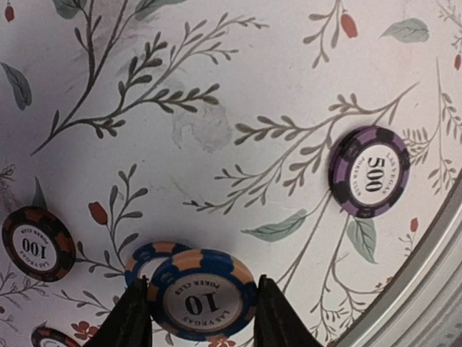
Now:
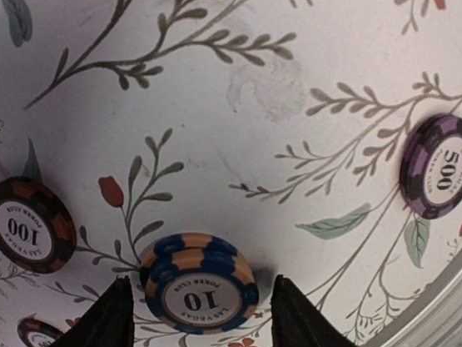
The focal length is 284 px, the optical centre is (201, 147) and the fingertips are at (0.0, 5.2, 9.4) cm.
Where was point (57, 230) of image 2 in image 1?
[60, 245]
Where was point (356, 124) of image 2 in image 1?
[279, 146]
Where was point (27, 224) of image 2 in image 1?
[37, 242]
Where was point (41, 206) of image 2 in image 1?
[47, 227]
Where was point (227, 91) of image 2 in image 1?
[172, 133]
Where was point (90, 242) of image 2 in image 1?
[86, 253]
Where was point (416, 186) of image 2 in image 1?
[342, 191]
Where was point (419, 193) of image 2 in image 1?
[347, 197]
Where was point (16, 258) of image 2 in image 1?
[29, 271]
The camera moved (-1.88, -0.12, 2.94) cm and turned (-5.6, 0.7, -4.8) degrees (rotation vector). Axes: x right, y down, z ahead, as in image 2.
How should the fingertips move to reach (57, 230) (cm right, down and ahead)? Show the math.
In image 1: (60, 245)
Lens distortion: too large to triangulate
Depth ≈ 8.6 cm
Right of the camera ≈ -4.9 cm
Down from the camera ≈ 2.8 cm
Offset = (right, down, depth) − fingertips = (-4.9, 2.8, 8.6) − (0.0, 5.2, 9.4) = (-4.9, -2.4, -0.8) cm
Between the fingers? no
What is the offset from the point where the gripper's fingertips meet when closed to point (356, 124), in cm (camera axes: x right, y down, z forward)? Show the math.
In image 1: (279, 146)
Lens distortion: too large to triangulate
Depth ≈ 8.0 cm
Right of the camera ≈ 4.9 cm
Down from the camera ≈ -0.7 cm
Offset = (right, down, depth) − fingertips = (4.9, -0.7, 8.0) − (0.0, 5.2, 9.4) = (4.9, -5.9, -1.4) cm
Between the fingers? no
